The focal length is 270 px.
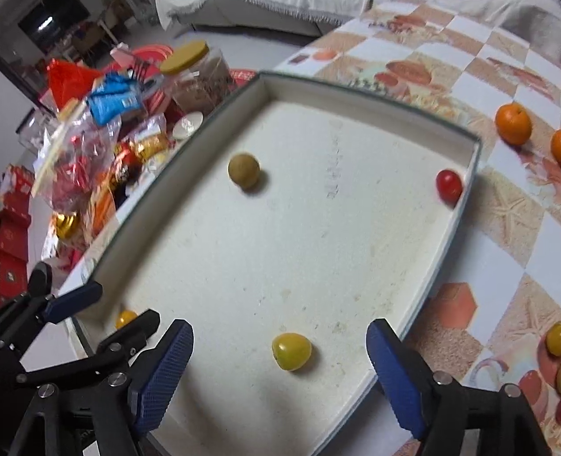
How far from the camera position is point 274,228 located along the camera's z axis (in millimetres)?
191

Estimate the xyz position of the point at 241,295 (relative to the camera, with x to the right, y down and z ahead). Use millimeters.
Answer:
(-26, 45, 176)

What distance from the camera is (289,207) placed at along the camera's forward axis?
19.6 centimetres

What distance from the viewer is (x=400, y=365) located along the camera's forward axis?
3.02 inches

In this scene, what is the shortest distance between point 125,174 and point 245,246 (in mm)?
366

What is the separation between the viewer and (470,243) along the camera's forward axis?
153 millimetres

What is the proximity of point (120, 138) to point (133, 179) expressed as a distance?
0.169 m

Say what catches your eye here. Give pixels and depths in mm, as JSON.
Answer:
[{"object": "yellow tomato", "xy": [291, 350], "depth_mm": 136}]

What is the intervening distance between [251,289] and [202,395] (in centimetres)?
8.2

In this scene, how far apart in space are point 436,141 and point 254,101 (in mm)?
173

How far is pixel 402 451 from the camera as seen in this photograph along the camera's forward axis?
0.109m

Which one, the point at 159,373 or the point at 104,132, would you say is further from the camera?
the point at 104,132

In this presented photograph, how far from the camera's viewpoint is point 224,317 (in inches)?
6.80

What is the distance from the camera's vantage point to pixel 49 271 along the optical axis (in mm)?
322

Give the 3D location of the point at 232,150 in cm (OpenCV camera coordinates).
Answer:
(-4.4, -7.1, 24.0)

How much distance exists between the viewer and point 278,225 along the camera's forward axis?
0.192 metres

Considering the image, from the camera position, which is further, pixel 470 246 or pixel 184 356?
pixel 470 246
